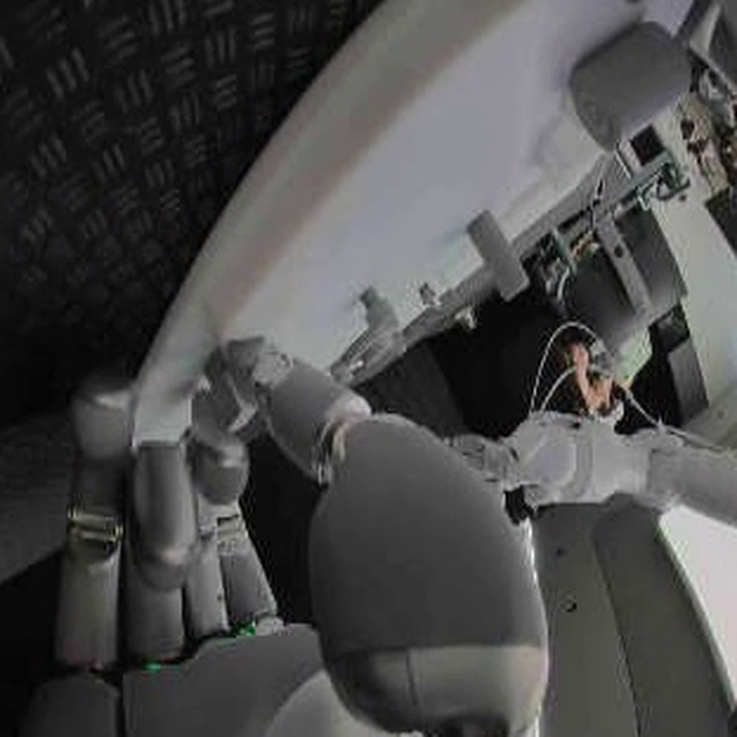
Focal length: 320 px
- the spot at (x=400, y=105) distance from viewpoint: 6.0 cm
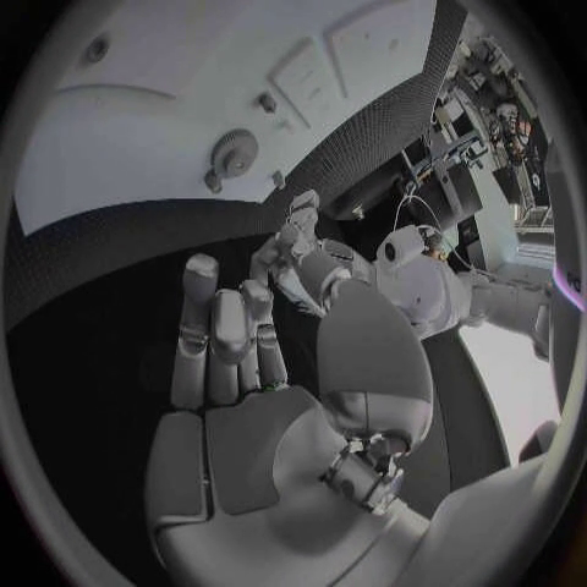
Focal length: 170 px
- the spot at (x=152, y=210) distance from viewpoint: 16.6 cm
